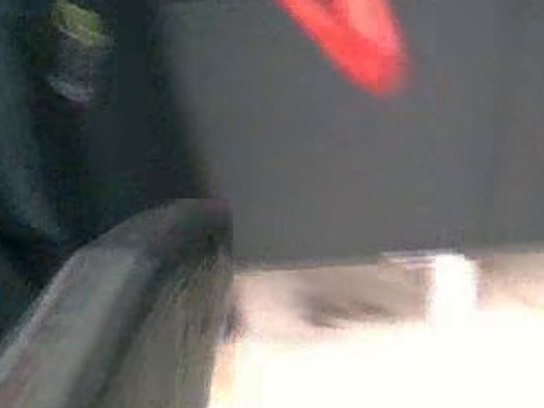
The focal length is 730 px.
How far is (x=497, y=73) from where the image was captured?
0.66 meters

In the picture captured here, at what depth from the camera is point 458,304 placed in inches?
36.85

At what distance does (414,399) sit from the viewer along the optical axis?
916mm

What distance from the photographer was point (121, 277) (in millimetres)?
70

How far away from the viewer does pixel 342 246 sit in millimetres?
799

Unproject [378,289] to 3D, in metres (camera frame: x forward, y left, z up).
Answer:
(1.069, -0.159, -0.127)

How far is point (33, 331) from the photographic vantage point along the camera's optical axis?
6.5 centimetres

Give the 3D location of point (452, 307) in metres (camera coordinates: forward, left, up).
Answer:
(0.941, -0.239, -0.137)

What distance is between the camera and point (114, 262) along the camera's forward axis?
0.237ft

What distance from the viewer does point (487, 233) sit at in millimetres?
783

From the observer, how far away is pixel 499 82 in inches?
26.02

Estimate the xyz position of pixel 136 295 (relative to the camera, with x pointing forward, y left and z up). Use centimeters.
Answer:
(6.9, 1.2, -0.8)
